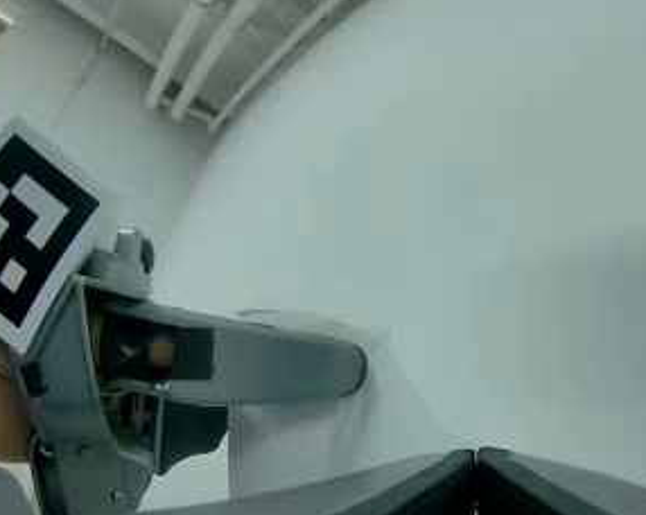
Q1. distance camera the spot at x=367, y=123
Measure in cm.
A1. 51.2 centimeters

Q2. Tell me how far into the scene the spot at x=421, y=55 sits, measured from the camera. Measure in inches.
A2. 19.3 inches

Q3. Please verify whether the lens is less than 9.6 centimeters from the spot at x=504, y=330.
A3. no

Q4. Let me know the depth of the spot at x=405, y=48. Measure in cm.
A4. 55.7 centimeters

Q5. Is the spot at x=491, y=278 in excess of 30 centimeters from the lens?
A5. no

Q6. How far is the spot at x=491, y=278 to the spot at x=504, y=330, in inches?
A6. 1.7 inches

